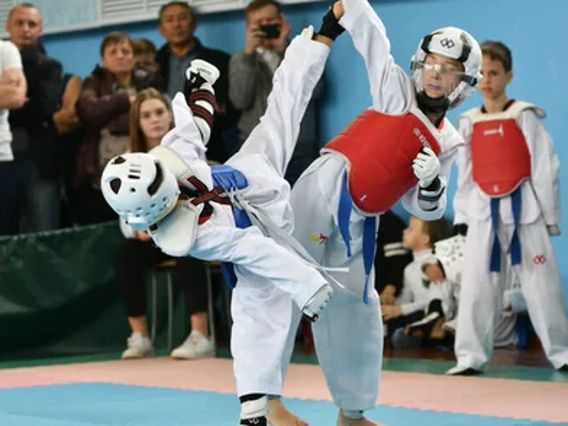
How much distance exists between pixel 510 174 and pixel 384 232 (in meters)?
3.01

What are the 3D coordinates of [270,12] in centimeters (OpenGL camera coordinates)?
(-9, 138, -1559)

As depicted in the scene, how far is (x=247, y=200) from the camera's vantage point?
8.32m

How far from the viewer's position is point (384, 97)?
348 inches

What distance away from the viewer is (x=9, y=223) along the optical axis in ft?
48.5

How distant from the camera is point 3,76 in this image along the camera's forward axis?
13999 millimetres

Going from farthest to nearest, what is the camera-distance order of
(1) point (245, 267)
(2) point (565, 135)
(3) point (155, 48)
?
(3) point (155, 48) > (2) point (565, 135) > (1) point (245, 267)

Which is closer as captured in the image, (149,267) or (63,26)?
(149,267)

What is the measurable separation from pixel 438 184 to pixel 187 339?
6382mm

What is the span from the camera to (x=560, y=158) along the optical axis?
1462cm

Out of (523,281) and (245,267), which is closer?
(245,267)

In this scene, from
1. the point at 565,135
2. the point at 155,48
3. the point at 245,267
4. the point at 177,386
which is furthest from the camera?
the point at 155,48

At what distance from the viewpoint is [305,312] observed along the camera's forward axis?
7675 millimetres

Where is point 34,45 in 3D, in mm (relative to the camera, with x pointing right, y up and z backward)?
(-1718, 1150, -15650)

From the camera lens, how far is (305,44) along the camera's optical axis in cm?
872

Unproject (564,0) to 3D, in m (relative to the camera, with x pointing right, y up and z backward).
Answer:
(1.79, 1.36, -14.49)

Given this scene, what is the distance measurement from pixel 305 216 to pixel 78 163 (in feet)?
23.7

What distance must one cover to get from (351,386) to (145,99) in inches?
217

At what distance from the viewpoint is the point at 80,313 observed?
1545cm

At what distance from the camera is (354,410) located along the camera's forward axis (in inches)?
347

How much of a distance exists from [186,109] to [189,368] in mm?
5490

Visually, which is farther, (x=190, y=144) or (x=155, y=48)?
(x=155, y=48)

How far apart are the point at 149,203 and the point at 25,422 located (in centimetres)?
269
